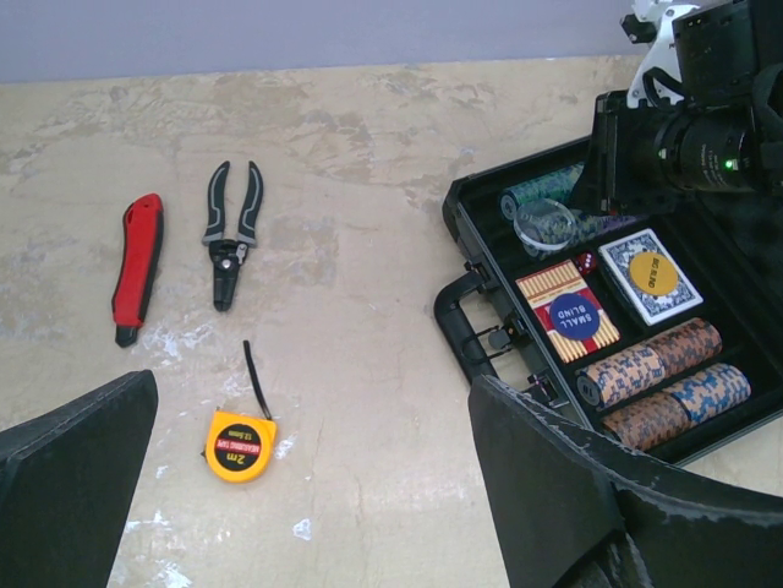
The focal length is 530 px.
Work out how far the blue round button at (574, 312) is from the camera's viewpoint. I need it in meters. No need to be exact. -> 0.50 meters
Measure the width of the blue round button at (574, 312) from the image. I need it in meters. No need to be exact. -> 0.05 meters
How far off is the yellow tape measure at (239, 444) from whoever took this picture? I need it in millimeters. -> 455 millimeters
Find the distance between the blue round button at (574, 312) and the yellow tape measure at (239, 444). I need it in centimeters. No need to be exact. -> 33 centimeters
